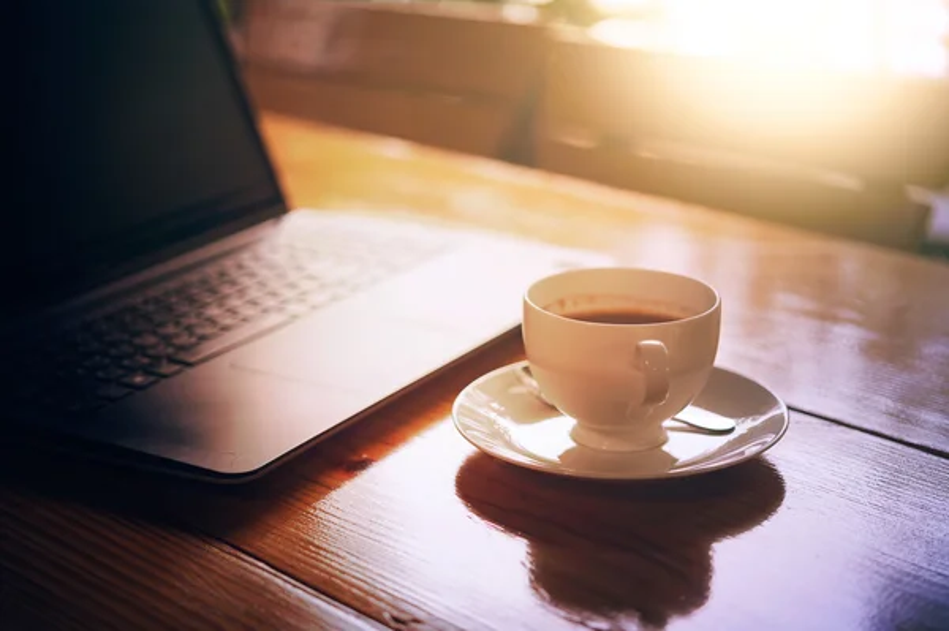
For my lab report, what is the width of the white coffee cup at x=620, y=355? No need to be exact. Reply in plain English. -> A grasp on the white coffee cup at x=620, y=355 requires a jaw opening of about 9 centimetres.
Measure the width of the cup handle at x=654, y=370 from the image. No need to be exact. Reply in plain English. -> The real width of the cup handle at x=654, y=370 is roughly 1 centimetre.
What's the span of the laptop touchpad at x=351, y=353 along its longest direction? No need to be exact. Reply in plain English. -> The true length of the laptop touchpad at x=351, y=353, not its pixel size, is 13 centimetres.
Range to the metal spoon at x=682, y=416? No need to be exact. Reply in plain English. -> The metal spoon at x=682, y=416 appears at a camera distance of 74 centimetres.
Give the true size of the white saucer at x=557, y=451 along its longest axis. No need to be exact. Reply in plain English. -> Judging from the image, the white saucer at x=557, y=451 is about 15 centimetres long.
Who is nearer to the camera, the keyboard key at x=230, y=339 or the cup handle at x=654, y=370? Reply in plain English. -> When the keyboard key at x=230, y=339 and the cup handle at x=654, y=370 are compared by distance to the camera, the closer is the cup handle.
